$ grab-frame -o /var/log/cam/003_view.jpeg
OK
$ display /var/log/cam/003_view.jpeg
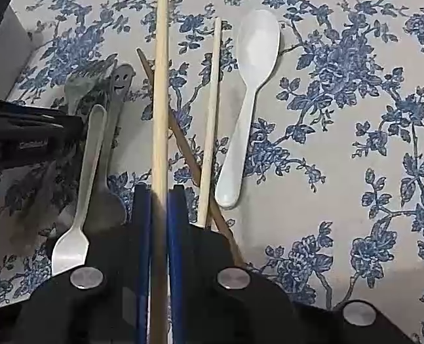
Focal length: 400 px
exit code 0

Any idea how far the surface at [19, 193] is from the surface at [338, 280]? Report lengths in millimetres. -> about 214 mm
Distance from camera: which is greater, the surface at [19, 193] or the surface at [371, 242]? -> the surface at [19, 193]
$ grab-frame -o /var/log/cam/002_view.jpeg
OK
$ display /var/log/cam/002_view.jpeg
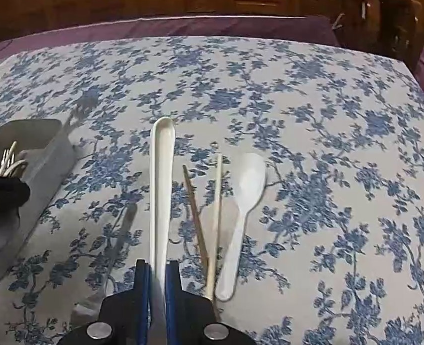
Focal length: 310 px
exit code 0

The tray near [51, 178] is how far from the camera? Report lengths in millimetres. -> about 314 mm
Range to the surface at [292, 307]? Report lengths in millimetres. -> about 224 mm
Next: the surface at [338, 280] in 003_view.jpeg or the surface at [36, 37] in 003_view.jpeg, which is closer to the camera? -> the surface at [338, 280] in 003_view.jpeg
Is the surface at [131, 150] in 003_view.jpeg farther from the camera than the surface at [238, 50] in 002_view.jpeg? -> no
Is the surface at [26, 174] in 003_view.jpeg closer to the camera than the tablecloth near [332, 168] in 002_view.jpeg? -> yes
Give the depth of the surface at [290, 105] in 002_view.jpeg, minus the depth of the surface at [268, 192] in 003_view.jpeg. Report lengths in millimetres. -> 191 mm
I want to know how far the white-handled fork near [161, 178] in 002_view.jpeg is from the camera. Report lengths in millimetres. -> about 139 mm
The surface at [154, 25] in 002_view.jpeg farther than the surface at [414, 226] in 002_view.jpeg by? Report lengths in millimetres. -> about 841 mm
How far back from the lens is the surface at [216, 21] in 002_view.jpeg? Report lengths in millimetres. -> about 1077 mm
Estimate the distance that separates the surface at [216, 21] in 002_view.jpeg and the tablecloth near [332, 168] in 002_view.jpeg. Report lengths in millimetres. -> about 941 mm
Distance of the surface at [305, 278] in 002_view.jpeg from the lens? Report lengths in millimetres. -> about 242 mm
